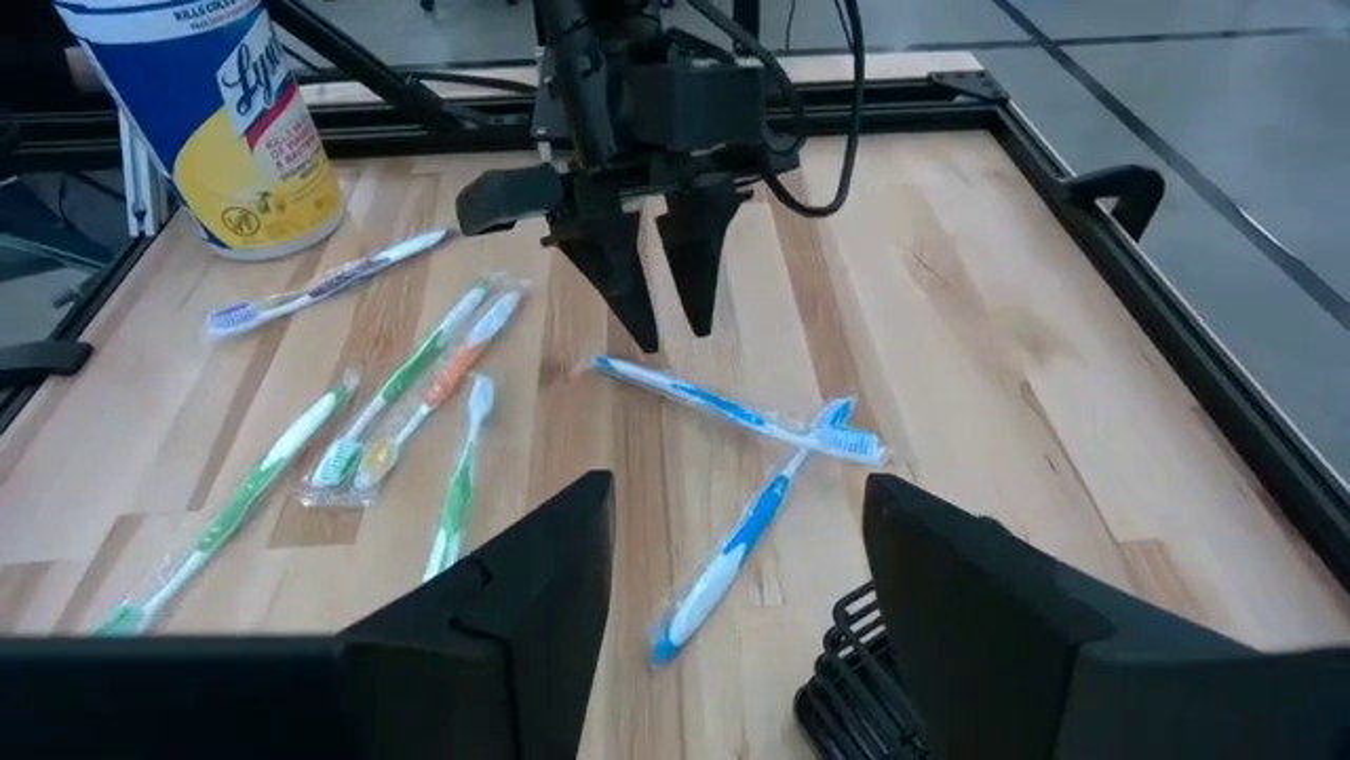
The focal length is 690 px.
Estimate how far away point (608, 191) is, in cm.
32.5
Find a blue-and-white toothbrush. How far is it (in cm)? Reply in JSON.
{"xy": [851, 444], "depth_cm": 37.7}
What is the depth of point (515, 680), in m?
0.061
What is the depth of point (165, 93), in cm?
42.2
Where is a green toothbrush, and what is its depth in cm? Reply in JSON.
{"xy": [334, 467], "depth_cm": 37.6}
